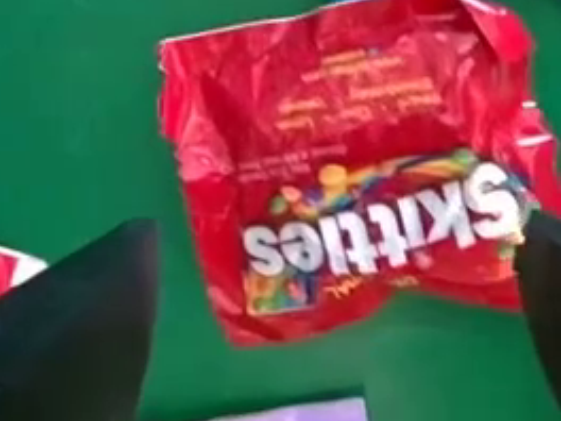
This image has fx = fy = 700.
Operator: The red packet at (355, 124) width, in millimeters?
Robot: Something like 76 mm.
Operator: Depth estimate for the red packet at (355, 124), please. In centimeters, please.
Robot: Approximately 14.0 cm.
